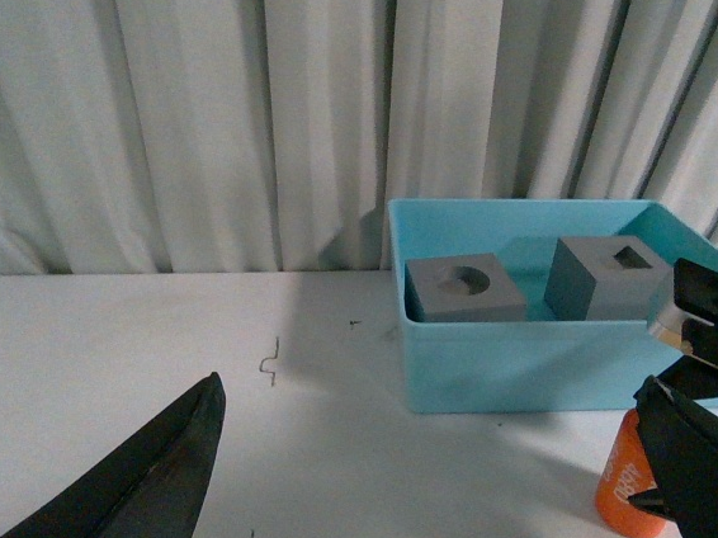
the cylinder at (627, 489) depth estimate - 318 millimetres
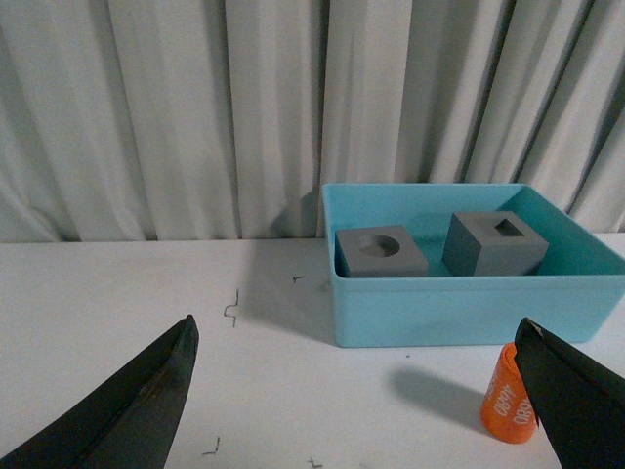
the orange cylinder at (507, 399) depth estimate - 322 millimetres
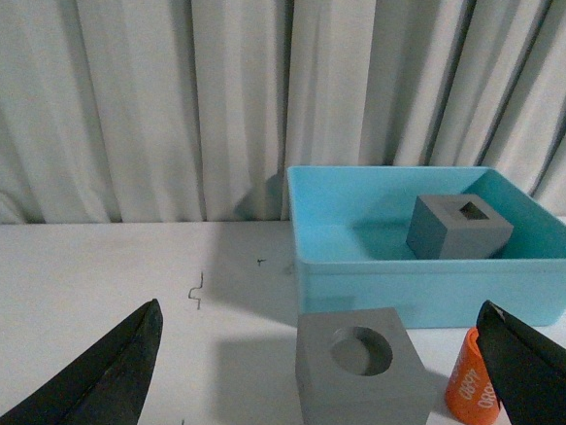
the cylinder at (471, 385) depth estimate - 319 millimetres
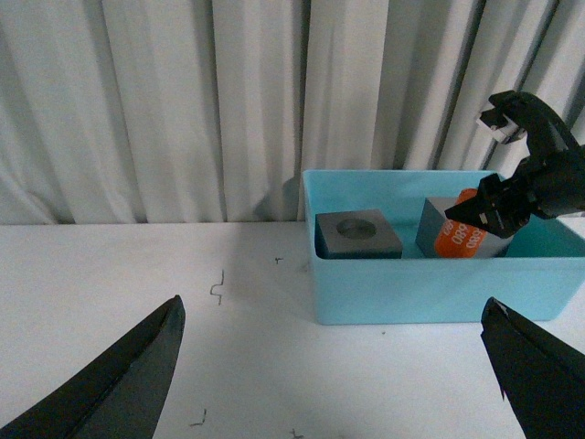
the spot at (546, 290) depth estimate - 404 millimetres
